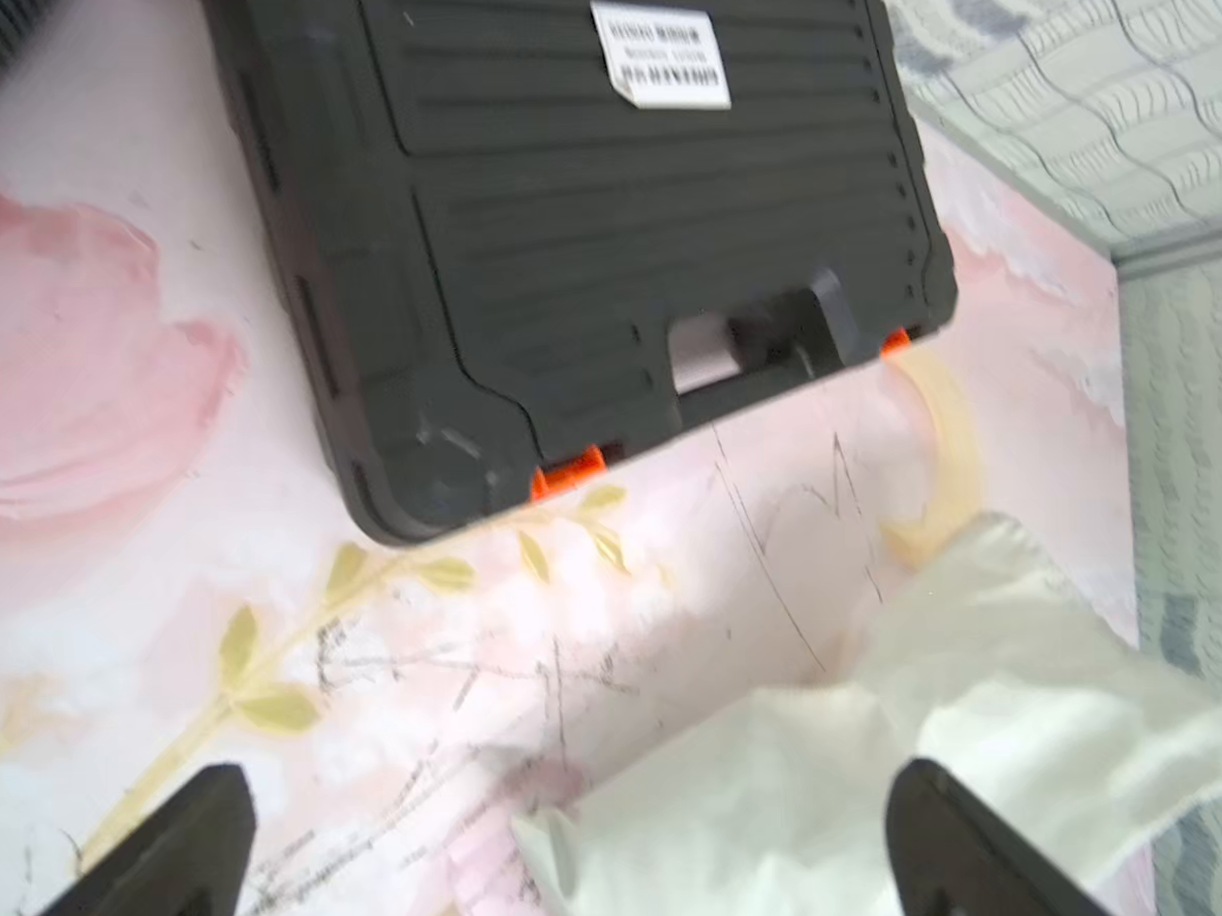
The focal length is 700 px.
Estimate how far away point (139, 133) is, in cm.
25.9
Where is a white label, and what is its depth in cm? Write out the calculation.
Position in the image: (660, 46)
Edges: (660, 7), (660, 107)
Apparent size = 107 - 7 = 100 px
Real size ≈ 4.5 cm
Depth = focal length * real size / apparent size = 700 * 4.5 / 100 = 31.5 cm
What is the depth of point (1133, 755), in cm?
29.2
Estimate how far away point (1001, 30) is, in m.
0.520
